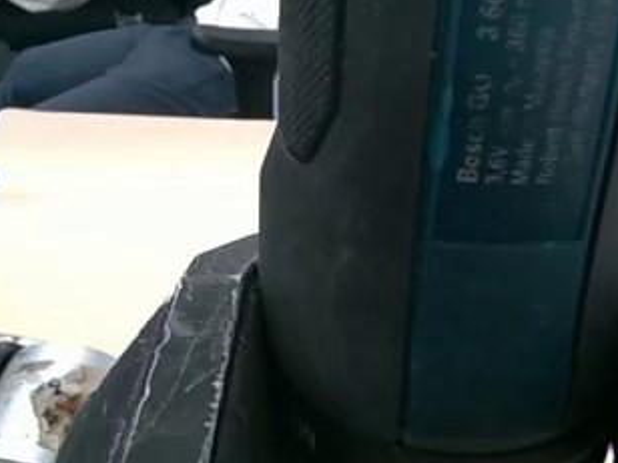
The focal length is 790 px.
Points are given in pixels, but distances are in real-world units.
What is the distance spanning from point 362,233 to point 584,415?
28 mm

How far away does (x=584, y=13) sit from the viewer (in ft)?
0.18

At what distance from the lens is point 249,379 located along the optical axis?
0.07 m

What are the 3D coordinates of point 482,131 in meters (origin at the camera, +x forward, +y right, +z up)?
(0.058, 0.013, 0.007)

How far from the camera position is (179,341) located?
0.07m

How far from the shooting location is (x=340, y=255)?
6.5 centimetres

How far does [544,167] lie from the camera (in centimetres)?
5.9

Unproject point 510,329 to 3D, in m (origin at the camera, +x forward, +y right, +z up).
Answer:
(0.065, 0.017, -0.008)

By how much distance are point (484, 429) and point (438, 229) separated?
0.02m

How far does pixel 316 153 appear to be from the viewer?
0.207 ft

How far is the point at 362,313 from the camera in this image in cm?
6.6

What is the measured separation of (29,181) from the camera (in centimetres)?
53.8

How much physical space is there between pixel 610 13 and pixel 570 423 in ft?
0.12

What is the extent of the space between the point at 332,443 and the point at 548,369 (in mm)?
21

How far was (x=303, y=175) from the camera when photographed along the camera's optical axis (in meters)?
0.07

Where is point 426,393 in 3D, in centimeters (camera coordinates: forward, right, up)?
(6.8, 1.0, -1.4)

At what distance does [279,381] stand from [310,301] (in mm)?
12
